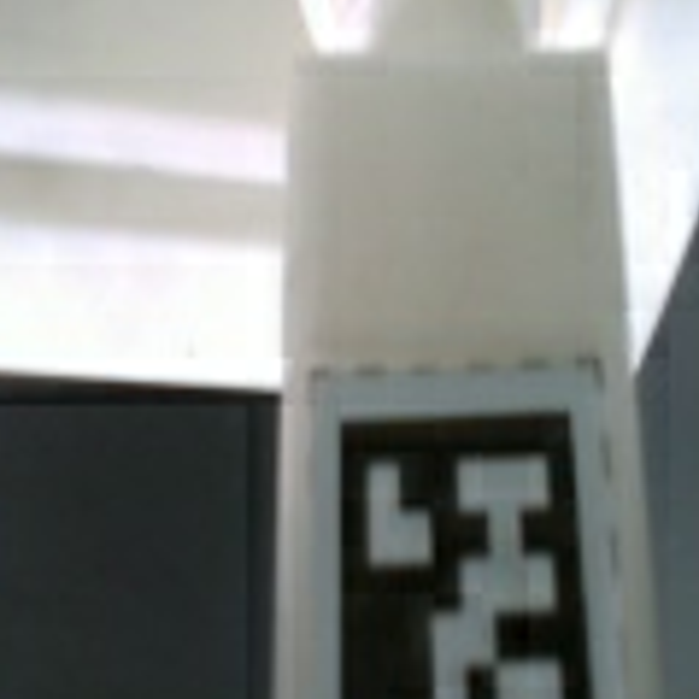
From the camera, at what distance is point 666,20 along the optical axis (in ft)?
0.408

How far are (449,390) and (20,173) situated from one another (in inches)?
3.29

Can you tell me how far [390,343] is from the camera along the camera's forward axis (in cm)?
7.7

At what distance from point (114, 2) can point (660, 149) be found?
0.263ft

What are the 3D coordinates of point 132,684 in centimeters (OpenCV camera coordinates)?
(-6.0, 5.2, 26.0)

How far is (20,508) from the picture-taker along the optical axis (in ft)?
0.717

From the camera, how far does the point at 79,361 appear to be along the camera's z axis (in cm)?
15.0

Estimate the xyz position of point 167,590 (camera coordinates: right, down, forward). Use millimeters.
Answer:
(-46, 35, 239)

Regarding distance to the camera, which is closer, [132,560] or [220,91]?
[220,91]

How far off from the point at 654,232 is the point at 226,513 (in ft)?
0.383

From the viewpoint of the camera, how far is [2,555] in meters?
0.227

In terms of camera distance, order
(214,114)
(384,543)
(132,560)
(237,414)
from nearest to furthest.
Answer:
(384,543)
(214,114)
(237,414)
(132,560)

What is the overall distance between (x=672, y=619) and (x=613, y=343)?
19.9cm

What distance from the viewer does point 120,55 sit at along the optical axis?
13.4 cm

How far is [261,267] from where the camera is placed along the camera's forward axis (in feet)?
0.468

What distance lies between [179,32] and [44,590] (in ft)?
0.414

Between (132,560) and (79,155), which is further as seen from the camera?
(132,560)

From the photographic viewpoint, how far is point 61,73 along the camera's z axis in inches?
5.19

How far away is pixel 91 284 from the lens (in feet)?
0.467

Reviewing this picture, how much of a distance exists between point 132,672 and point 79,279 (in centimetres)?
12.9

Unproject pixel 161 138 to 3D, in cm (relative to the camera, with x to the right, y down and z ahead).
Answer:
(-2.7, -1.7, 13.6)

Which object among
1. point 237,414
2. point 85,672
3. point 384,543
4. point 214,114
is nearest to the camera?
point 384,543
